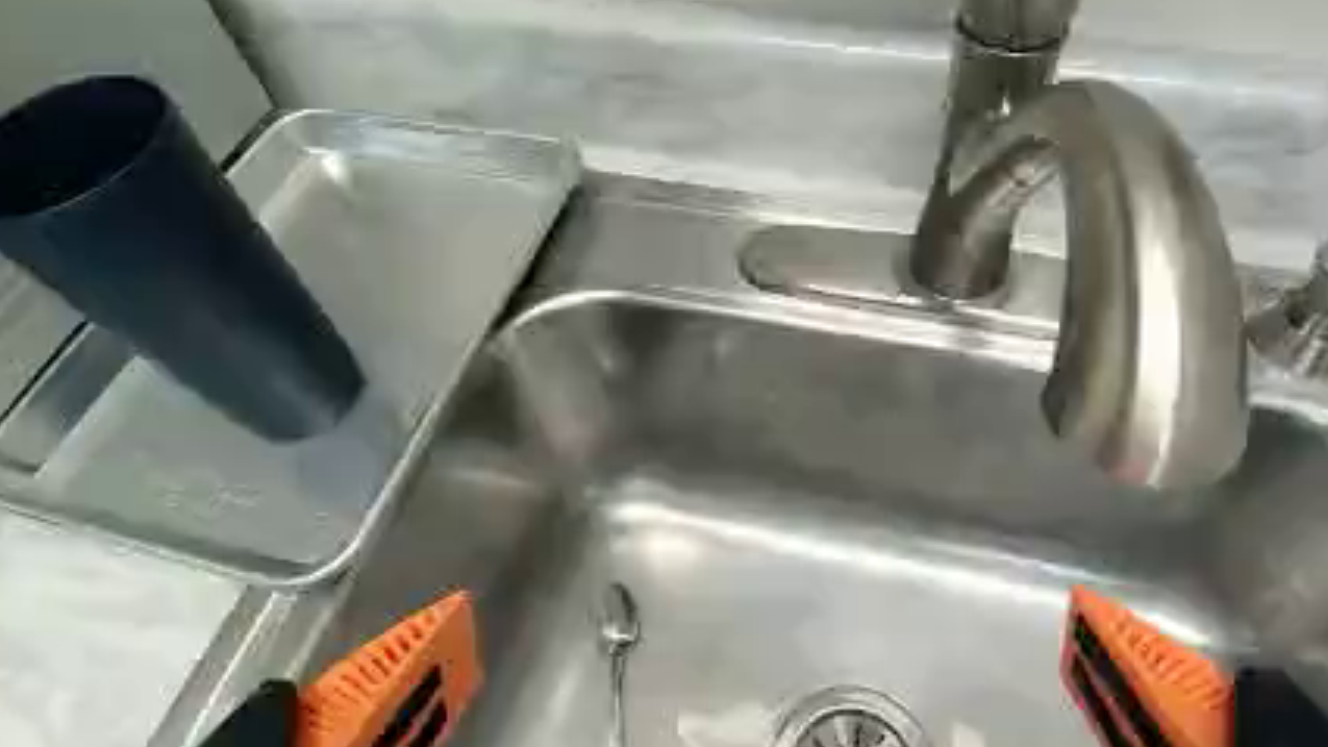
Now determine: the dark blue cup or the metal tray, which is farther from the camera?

The metal tray

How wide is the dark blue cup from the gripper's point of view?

81 mm

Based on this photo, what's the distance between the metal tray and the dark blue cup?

161 mm

